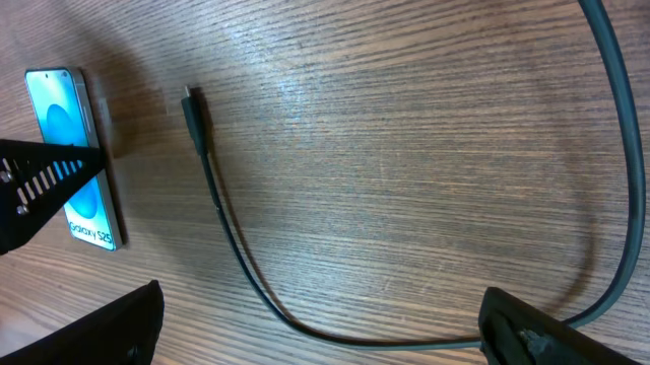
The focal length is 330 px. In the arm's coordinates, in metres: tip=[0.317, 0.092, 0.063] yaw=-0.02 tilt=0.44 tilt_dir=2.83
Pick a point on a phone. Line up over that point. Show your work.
Phone: at (55, 84)
Spot straight below the gripper: (387, 209)
Gap right in the image ≈ -0.253 m
Gap up in the image ≈ 0.057 m
Image right, in the arm's axes = (cos(yaw), sin(yaw)) = (cos(-0.02), sin(-0.02)) = (1.000, -0.020)
Image up, in the arm's axes = (-sin(yaw), cos(yaw)) = (0.020, 1.000)
Move = gap right × image right + gap up × image up = -0.253 × (1.000, -0.020) + 0.057 × (0.020, 1.000) = (-0.252, 0.062) m
Goal = tip + move = (0.317, 0.092) + (-0.252, 0.062) = (0.065, 0.154) m
Length of the move = √((-0.252)² + 0.062²) = 0.260 m
Lined up before the move (within 0.02 m)? 0.260 ≥ 0.02, so no
